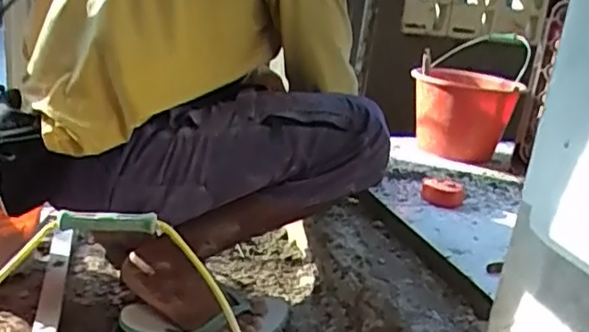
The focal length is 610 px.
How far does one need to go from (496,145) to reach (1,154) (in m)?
1.211

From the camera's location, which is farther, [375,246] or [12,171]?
[375,246]

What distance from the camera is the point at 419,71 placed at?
1.584 metres

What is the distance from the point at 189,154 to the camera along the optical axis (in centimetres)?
84.3

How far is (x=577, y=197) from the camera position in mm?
553

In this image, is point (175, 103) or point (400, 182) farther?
point (400, 182)

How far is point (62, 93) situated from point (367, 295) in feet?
1.799

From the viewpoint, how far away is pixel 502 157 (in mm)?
1609

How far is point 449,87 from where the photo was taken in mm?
1539

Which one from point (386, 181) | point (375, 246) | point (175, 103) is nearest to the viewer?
point (175, 103)

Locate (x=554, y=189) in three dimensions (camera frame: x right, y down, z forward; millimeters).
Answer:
(245, 22, 576)

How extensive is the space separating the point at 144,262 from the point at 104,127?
24.3 cm

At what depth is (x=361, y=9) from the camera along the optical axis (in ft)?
4.452

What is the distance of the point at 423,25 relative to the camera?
2.440 m

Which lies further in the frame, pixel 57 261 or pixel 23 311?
pixel 57 261

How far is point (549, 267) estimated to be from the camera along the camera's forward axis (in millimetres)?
577

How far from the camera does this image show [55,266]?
1.105 meters

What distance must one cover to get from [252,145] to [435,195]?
21.84 inches

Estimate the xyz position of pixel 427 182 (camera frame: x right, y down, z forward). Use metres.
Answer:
(0.278, 0.035, 1.285)

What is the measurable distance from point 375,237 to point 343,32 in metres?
0.391

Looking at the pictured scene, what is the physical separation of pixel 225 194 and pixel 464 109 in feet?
2.798

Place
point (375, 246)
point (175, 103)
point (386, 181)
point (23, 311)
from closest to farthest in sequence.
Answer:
point (175, 103)
point (23, 311)
point (375, 246)
point (386, 181)

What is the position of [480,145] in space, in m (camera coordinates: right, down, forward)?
(0.473, -0.053, 1.555)
